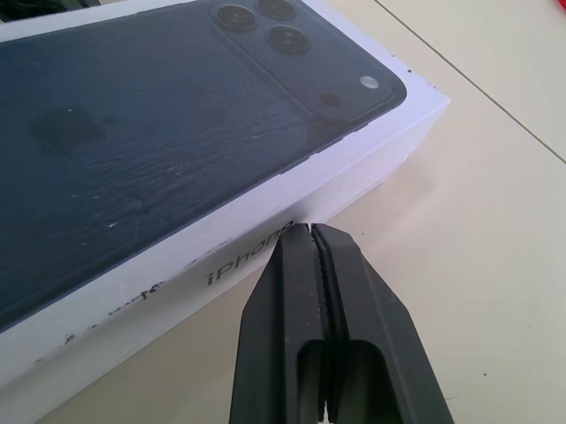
Q1. Please tell me the depth of the spot at (121, 154) as seen from the camera. Answer in a sentence.
A1. The picture puts the spot at (121, 154) at a depth of 0.083 m.

Q2. closer one? the spot at (175, 55) / the spot at (31, 199)
Answer in a sentence.
A2. Of the two, the spot at (175, 55) and the spot at (31, 199), the one nearest the camera is the spot at (31, 199).

Q3. Say the depth of the spot at (317, 199). Answer in a sentence.
A3. The camera is separated from the spot at (317, 199) by 0.098 m.

